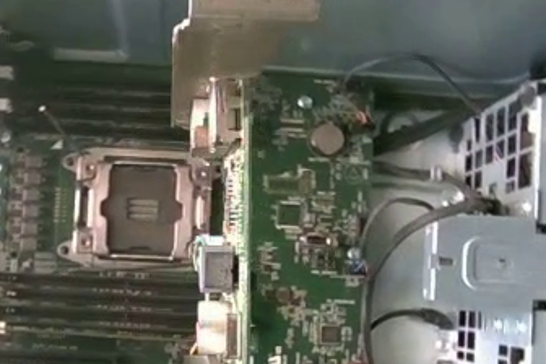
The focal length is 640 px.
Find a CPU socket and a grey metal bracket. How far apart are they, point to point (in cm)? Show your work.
CPU socket: at (142, 199), depth ≈ 40.1 cm
Grey metal bracket: at (488, 264), depth ≈ 32.5 cm
Difference across the image ≈ 18.6 cm
Depth difference = 40.1 - 32.5 = 7.6 cm
Distance = √(difference across the image² + depth difference²) = √(18.6² + 7.6²) = 20.1 cm
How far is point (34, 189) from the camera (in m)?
0.398
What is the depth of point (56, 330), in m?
0.381
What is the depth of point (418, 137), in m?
0.419
